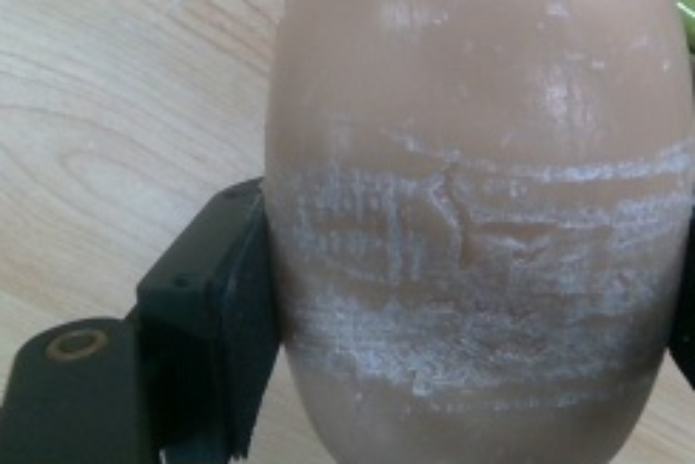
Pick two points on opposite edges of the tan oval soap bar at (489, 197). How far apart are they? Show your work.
Actual size ≈ 5.4 cm
Edges: (266, 197), (690, 197)
Size in the image = 690 - 266 = 424 px
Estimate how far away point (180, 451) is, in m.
0.072
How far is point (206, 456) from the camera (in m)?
0.071
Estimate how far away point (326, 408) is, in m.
0.083
